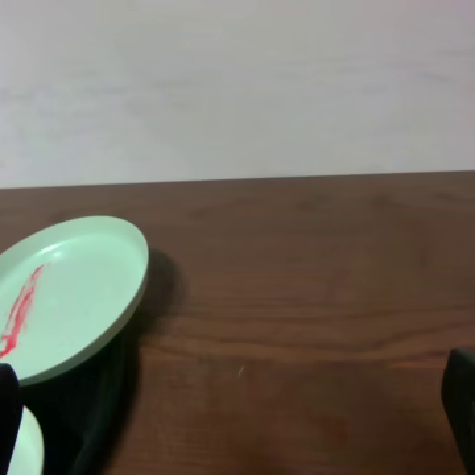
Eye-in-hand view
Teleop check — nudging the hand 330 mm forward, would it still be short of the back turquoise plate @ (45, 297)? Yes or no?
no

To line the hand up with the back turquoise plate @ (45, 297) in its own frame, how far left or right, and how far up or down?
left 156 mm / down 136 mm

